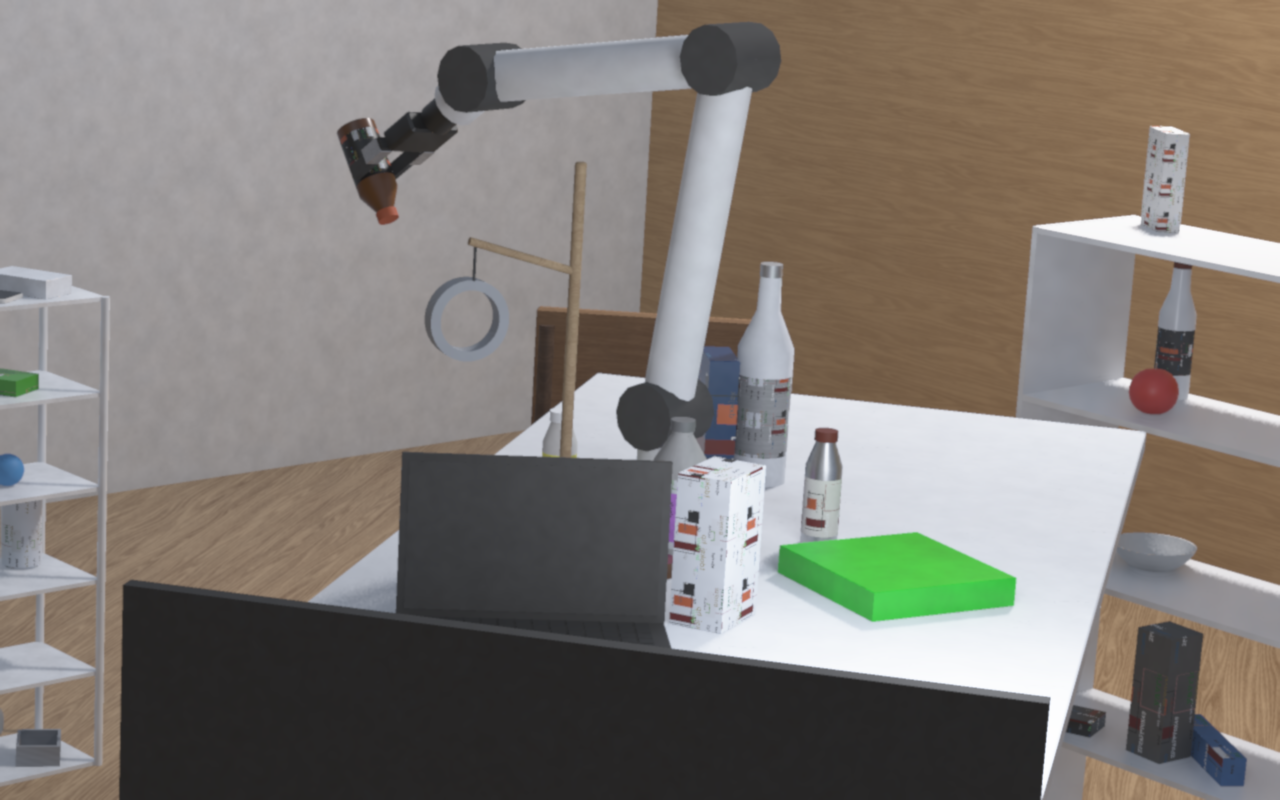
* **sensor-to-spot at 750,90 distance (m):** 3.57
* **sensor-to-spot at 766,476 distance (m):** 3.84
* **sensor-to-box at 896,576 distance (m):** 3.33
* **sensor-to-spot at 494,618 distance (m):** 3.15
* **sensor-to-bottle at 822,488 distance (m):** 3.54
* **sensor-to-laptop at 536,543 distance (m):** 3.15
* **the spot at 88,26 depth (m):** 6.56
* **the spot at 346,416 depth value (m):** 7.32
